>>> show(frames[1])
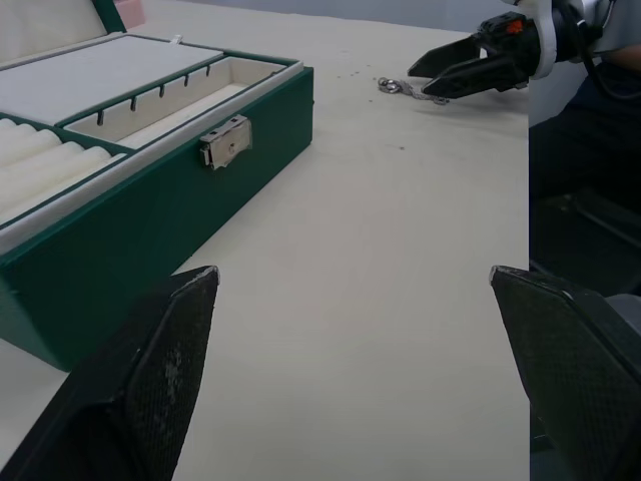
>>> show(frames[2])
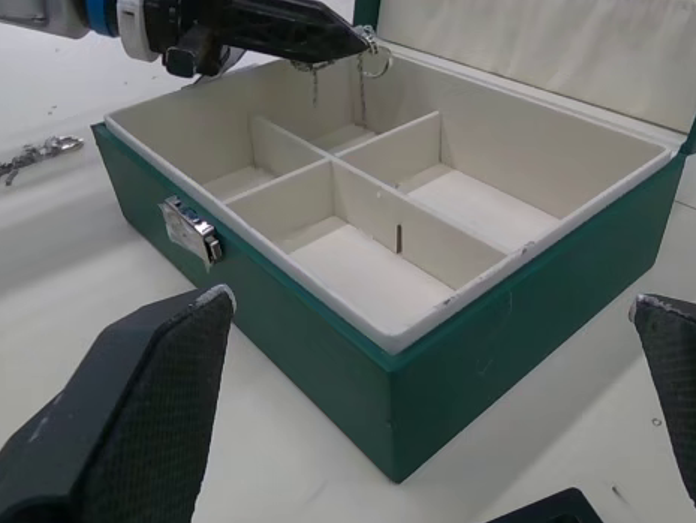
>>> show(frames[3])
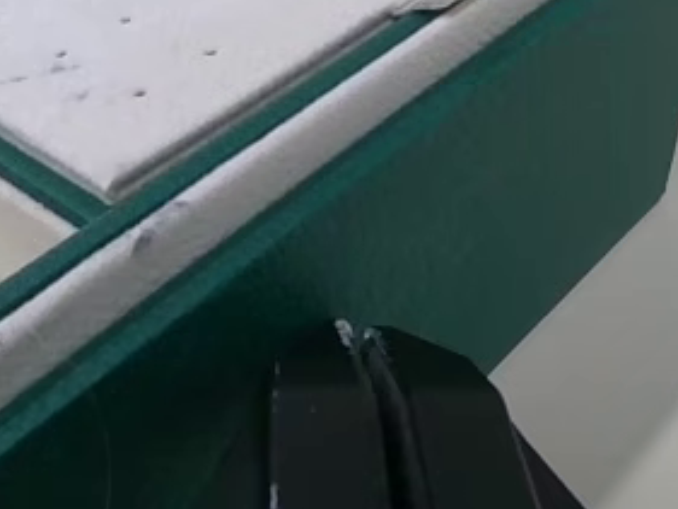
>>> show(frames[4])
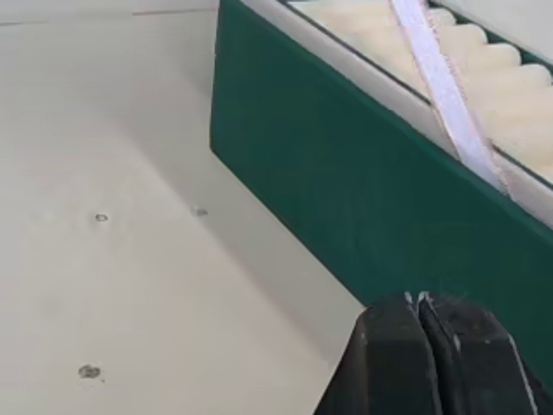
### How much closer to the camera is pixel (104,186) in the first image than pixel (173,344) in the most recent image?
2.7 centimetres

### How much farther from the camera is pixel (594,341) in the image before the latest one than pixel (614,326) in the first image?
8.6 centimetres

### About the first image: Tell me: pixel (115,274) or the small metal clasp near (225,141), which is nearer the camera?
pixel (115,274)

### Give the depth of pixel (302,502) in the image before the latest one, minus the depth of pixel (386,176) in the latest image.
-10.8 centimetres

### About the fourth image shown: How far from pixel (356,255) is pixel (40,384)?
8.6 centimetres

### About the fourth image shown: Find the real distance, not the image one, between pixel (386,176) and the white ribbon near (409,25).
3.9 centimetres

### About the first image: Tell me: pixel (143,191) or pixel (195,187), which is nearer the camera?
pixel (143,191)

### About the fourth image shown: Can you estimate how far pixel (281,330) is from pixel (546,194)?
7.9 centimetres

